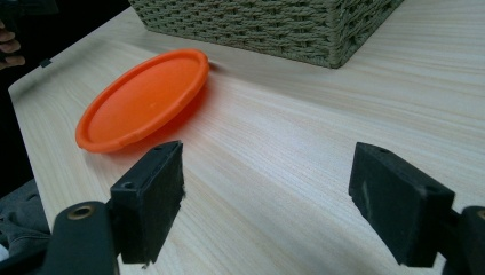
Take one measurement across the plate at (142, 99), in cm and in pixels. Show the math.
True size: about 14.7 cm
Edge pixels: (77, 144), (207, 58)
Apparent size = sqrt((207 - 77)^2 + (144 - 58)^2) = 156 px
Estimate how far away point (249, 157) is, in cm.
18.0
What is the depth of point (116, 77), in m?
0.360
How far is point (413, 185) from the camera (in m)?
0.065
